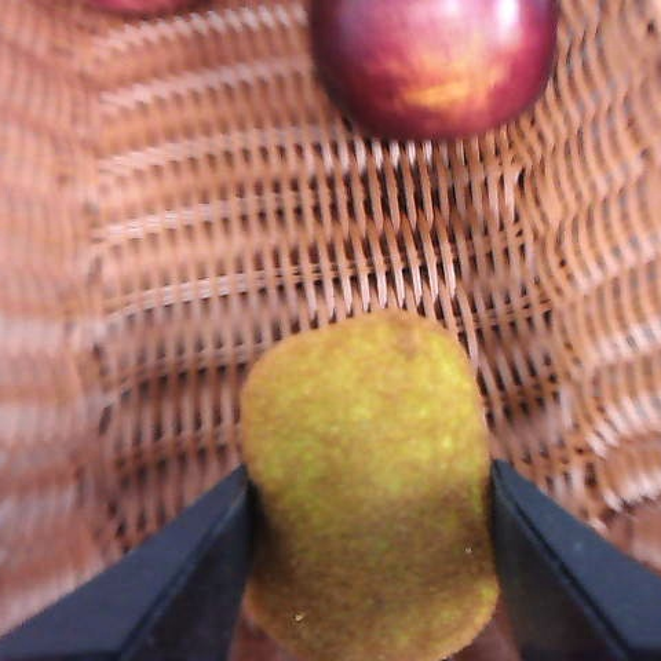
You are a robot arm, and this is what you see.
Prompt: Does the direction the gripper faces take it within 4 cm of the dark red fruit? Return a boolean.
Response: false

Prompt: Project the fingertip-to-dark red fruit vector onto the approach axis: how long is it, in centimetres?
Response: 6.0

Prompt: Are my finger tips less than 3 cm off from the golden oval fruit? Return a boolean.
Response: true

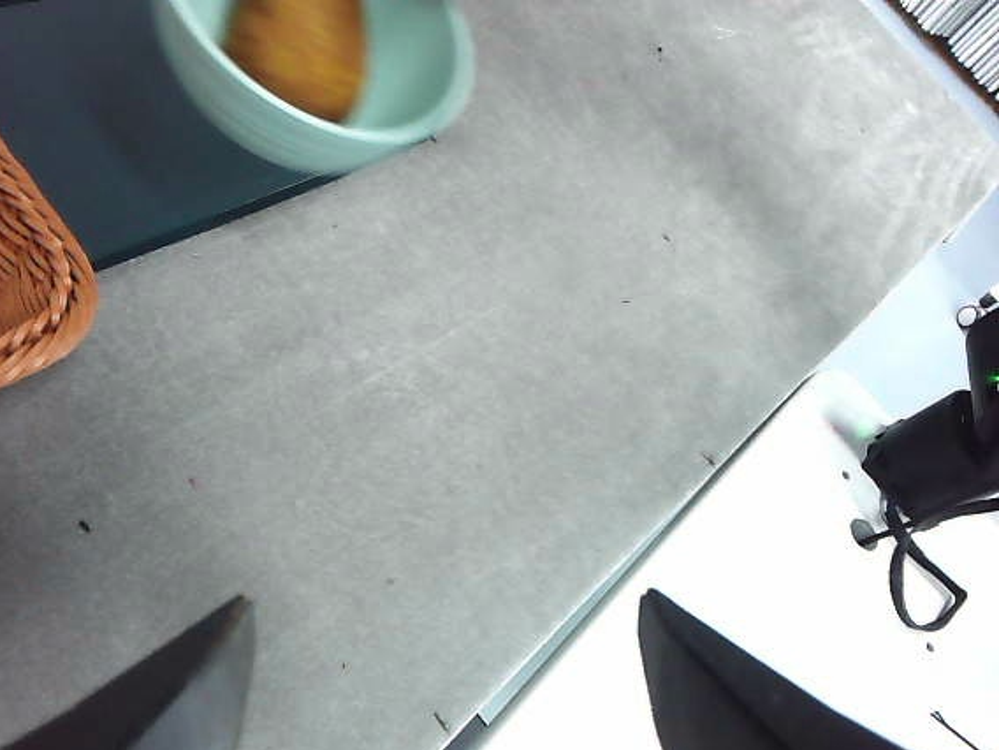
Prompt: Does the direction the gripper faces take it within 4 cm of the bowl located at 315,90? Return a boolean.
Response: false

Prompt: Project the fingertip-to-bowl located at 315,90 vector onto the approach axis: how long is it, in centimetres?
Response: 32.4

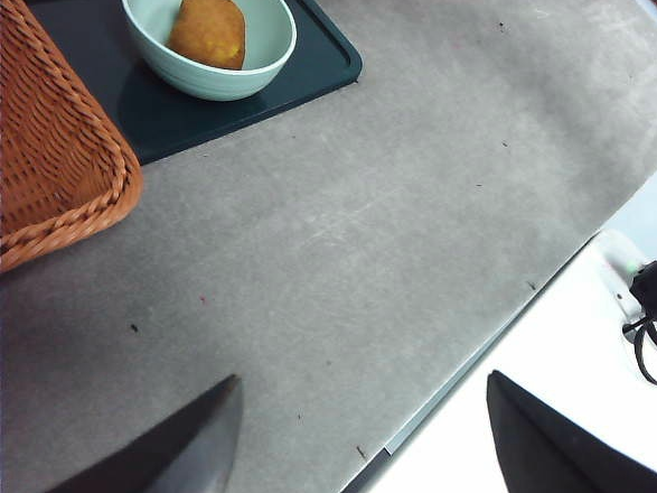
Prompt: Project the fingertip-to-brown oval fruit located at 209,29 vector onto the approach axis: how long is it, in centimetres?
Response: 29.5

